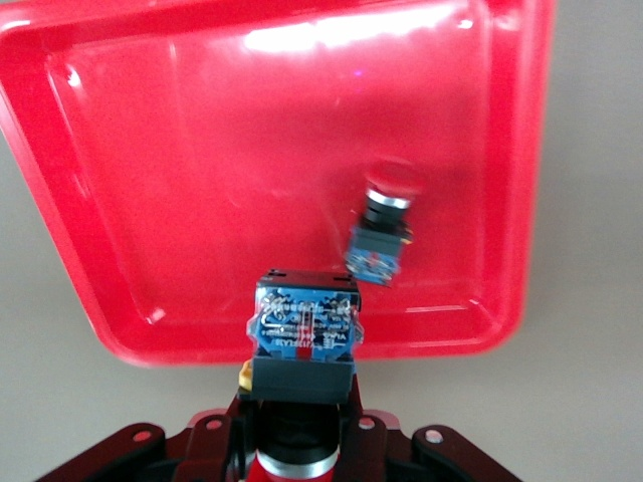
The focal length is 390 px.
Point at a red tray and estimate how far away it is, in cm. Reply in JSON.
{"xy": [195, 141], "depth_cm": 26.8}
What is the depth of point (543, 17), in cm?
19.8
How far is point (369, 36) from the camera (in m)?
0.232
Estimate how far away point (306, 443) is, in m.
0.125
